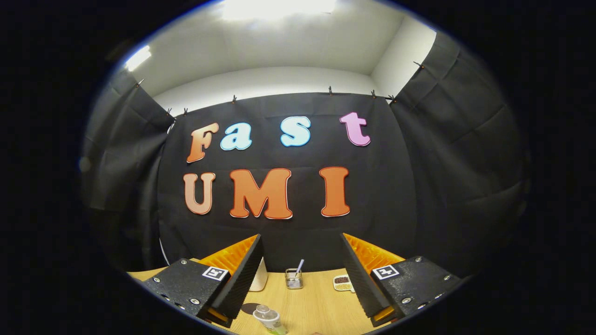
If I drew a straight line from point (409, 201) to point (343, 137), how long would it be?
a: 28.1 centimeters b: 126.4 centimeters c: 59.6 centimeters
c
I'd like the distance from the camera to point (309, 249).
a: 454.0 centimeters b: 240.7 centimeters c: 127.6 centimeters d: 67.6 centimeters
d
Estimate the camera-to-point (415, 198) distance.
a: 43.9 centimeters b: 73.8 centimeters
b
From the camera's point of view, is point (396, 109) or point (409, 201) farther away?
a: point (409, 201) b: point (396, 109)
b
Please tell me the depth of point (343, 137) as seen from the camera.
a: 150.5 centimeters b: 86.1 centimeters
b
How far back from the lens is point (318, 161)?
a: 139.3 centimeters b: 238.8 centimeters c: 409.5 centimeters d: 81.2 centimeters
d
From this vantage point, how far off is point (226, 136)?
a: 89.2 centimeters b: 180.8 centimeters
a
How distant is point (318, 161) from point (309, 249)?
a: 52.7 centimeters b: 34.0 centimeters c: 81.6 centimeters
a
